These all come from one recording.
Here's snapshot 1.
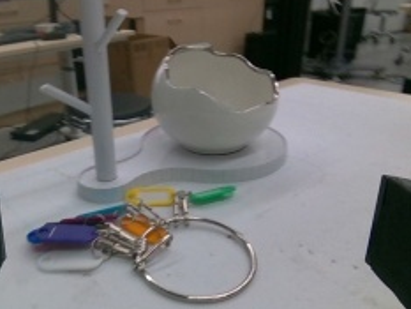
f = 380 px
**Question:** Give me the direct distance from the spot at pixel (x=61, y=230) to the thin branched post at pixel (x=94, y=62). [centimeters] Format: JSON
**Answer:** {"value_cm": 14.0}

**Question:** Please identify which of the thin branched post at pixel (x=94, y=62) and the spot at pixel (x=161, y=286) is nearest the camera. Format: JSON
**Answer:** {"value": "spot at pixel (x=161, y=286)"}

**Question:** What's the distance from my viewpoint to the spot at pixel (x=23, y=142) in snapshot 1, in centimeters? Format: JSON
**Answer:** {"value_cm": 214.0}

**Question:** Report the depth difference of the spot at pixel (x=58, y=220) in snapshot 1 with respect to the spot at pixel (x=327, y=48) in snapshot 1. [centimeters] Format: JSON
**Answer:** {"value_cm": -389.7}

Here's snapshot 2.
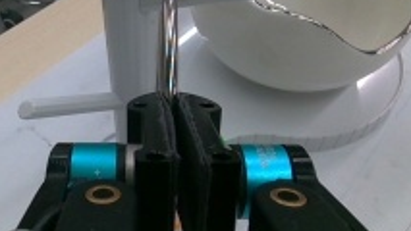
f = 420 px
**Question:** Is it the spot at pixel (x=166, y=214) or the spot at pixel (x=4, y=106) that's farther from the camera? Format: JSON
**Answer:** {"value": "spot at pixel (x=4, y=106)"}

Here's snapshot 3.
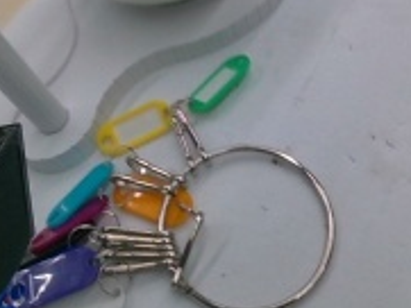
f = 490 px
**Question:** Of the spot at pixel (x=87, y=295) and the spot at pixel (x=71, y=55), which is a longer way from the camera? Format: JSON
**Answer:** {"value": "spot at pixel (x=71, y=55)"}

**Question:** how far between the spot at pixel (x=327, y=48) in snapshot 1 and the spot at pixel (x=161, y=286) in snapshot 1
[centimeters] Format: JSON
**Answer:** {"value_cm": 432.4}

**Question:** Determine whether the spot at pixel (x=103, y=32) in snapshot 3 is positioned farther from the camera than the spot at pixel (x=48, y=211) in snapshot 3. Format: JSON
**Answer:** {"value": true}

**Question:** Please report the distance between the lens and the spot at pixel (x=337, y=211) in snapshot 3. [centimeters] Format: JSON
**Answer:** {"value_cm": 24.4}

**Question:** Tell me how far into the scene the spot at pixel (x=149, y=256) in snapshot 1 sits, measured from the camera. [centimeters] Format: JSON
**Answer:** {"value_cm": 27.8}

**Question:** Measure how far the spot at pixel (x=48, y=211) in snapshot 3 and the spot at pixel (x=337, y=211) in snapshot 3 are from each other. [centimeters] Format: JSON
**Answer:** {"value_cm": 15.9}

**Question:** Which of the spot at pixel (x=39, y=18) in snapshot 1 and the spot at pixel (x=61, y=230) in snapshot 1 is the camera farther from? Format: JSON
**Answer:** {"value": "spot at pixel (x=39, y=18) in snapshot 1"}

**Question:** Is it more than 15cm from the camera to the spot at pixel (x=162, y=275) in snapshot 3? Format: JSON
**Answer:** {"value": true}

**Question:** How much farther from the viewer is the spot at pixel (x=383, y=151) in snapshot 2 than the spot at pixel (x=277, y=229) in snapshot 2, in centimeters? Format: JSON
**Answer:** {"value_cm": 21.8}

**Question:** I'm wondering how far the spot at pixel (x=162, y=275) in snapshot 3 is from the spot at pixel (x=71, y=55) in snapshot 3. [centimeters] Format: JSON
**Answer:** {"value_cm": 16.3}

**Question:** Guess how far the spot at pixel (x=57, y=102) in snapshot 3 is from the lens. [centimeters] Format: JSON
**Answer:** {"value_cm": 29.2}

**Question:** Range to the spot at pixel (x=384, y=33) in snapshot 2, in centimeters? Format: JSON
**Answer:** {"value_cm": 26.4}

